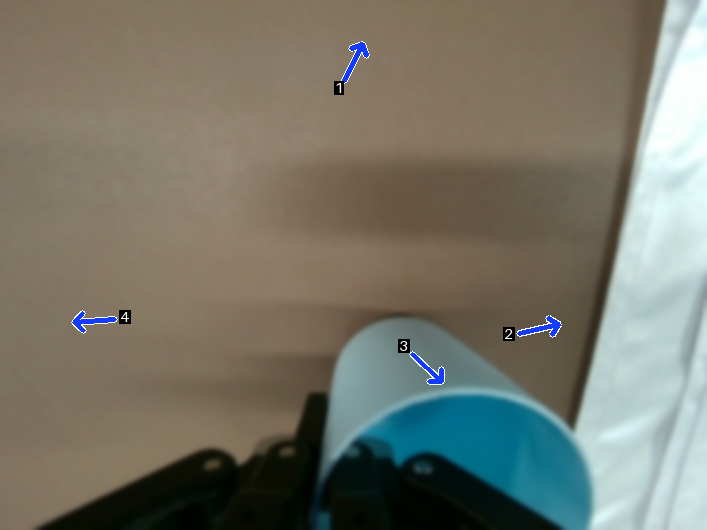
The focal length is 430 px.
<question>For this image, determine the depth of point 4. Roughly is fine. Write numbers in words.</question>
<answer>nineteen centimetres</answer>
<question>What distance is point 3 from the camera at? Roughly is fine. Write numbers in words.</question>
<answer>eleven centimetres</answer>
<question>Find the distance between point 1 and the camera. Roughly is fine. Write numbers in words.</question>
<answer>seventeen centimetres</answer>
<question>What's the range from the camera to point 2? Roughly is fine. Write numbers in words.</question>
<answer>nineteen centimetres</answer>
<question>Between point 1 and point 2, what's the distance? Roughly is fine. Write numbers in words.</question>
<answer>fourteen centimetres</answer>
